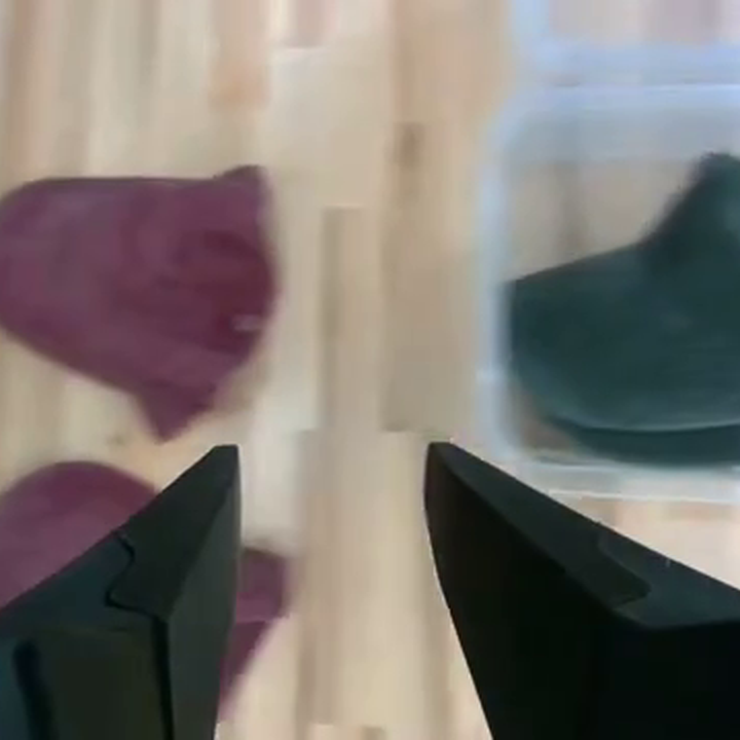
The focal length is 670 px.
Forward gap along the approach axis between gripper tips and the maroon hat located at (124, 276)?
13.0 in
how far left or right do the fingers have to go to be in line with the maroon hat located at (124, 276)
left 4.5 in
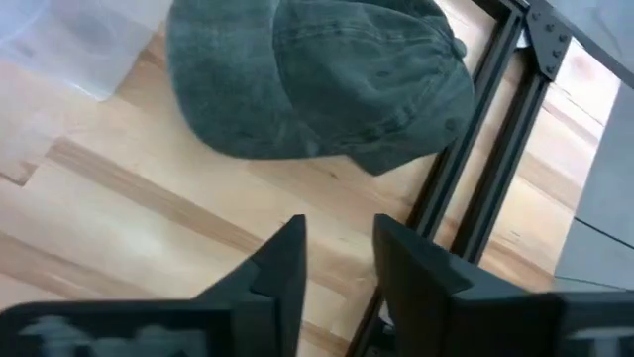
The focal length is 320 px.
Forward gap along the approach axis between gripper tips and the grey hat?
5.5 in
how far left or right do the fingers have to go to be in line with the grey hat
left 0.5 in
